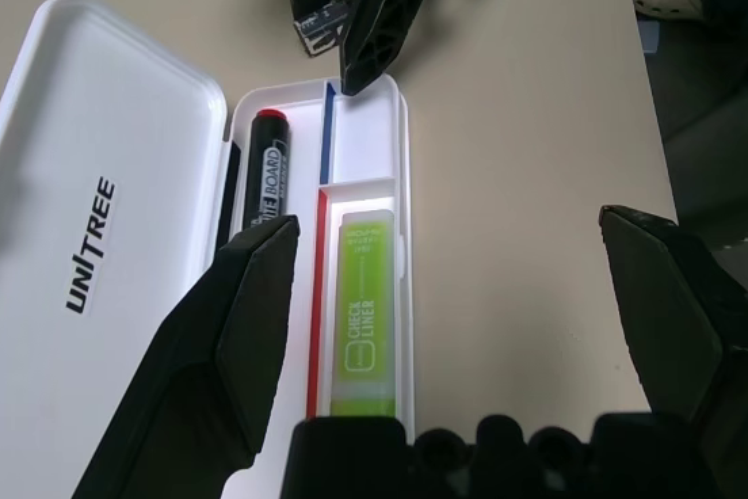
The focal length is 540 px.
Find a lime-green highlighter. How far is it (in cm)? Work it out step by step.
Pixel: (363, 361)
Edge pixels: (336, 313), (393, 313)
Size in the image = 393 − 336 = 57 px
True size ≈ 2.4 cm
Depth = focal length × true size / size in the image = 540 × 2.4 / 57 = 22.7 cm
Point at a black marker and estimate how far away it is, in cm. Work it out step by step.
Pixel: (267, 147)
Edge pixels: (248, 167), (286, 171)
Size in the image = √((286 − 248)² + (171 − 167)²) = 38 px
True size ≈ 1.7 cm
Depth = focal length × true size / size in the image = 540 × 1.7 / 38 = 24.2 cm
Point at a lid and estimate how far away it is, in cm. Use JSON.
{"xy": [99, 168], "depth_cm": 20.9}
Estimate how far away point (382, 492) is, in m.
0.06
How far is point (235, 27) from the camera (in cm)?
31.8
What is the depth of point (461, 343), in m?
0.21
